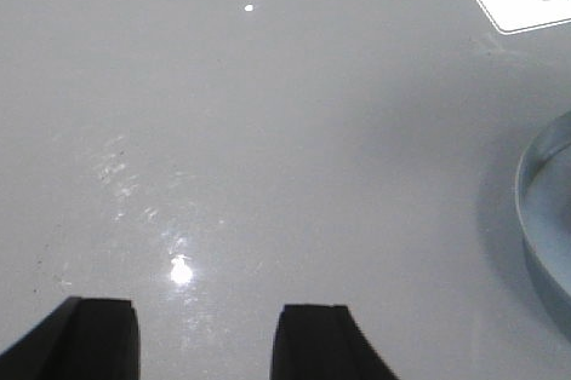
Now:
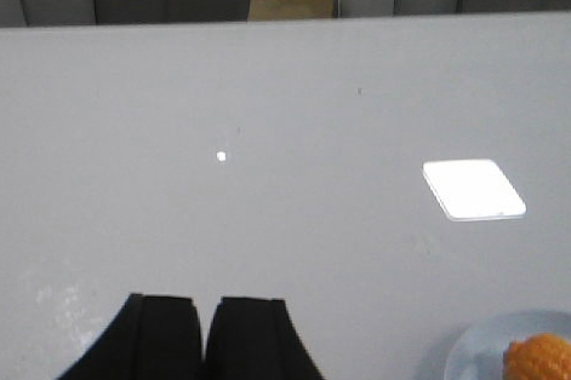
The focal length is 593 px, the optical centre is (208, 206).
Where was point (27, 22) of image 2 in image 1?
out of view
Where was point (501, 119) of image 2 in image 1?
out of view
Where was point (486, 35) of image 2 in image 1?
out of view
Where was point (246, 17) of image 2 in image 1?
out of view
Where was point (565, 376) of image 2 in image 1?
out of view
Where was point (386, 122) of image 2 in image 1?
out of view
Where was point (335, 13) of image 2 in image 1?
out of view
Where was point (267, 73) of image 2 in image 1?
out of view
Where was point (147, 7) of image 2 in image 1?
out of view
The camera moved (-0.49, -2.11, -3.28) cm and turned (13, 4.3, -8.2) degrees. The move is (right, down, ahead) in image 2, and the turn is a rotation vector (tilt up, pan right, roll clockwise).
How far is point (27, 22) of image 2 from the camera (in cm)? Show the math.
In image 1: out of view, so can't triangulate
Estimated depth ≈ 100.2 cm
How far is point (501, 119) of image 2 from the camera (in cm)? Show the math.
In image 1: out of view, so can't triangulate
Estimated depth ≈ 66.0 cm
